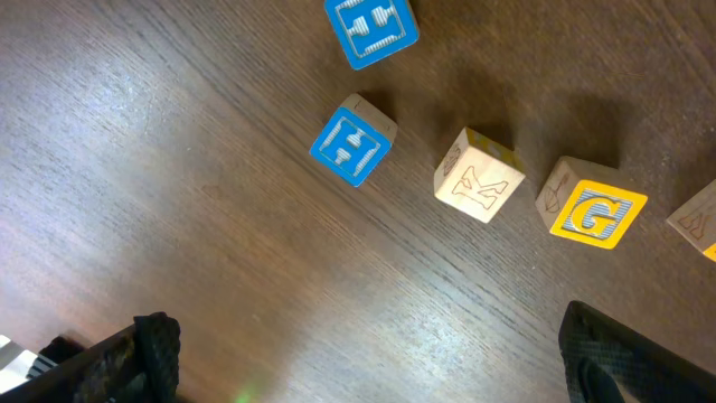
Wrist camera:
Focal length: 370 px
Question: how wide would u say the blue-faced wooden block near (354, 143) is
Answer: 0.030 meters

Question: Please tell me the depth of the blue-faced wooden block near (354, 143) as seen from the camera.
Answer: 0.169 meters

